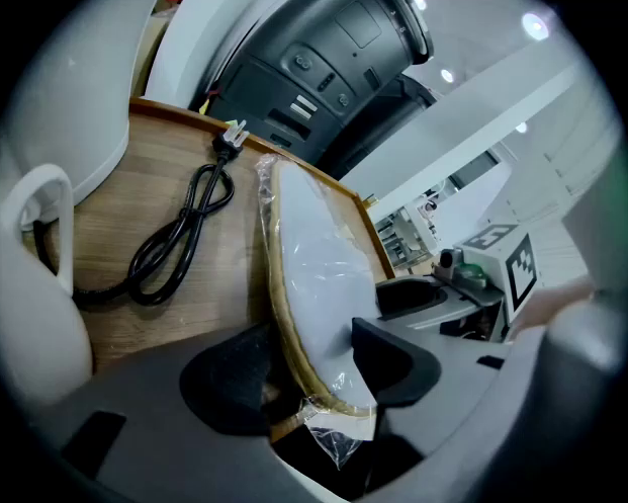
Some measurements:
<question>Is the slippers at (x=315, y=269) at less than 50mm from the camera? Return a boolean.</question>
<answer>False</answer>
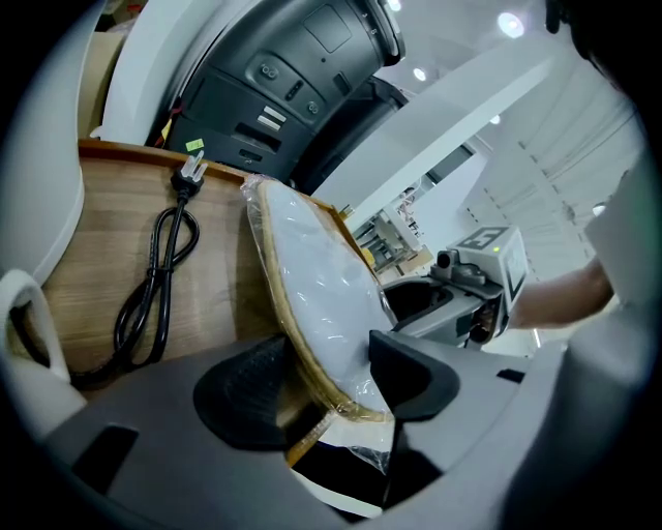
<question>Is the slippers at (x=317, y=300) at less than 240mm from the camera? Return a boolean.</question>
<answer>True</answer>
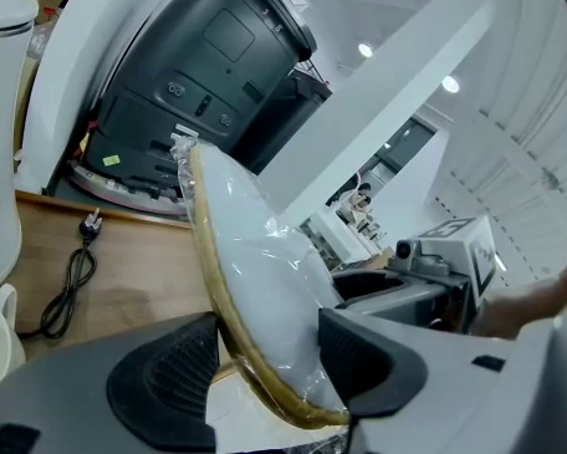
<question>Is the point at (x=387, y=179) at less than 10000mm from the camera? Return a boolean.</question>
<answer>True</answer>
